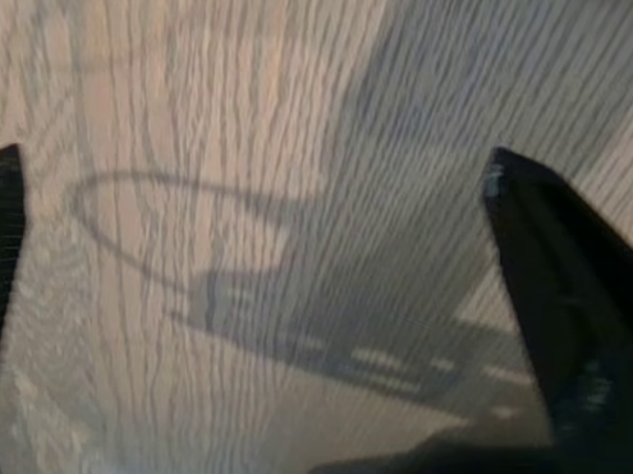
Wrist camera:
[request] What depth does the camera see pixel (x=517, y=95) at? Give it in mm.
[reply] approximately 353mm
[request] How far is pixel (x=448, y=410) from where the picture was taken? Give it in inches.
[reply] approximately 22.0in
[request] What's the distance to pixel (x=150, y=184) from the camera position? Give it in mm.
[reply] approximately 416mm
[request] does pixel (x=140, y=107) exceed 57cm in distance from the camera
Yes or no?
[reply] no
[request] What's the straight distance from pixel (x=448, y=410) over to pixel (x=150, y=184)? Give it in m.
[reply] approximately 0.258m
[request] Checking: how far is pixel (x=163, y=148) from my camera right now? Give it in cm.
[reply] approximately 39.5cm
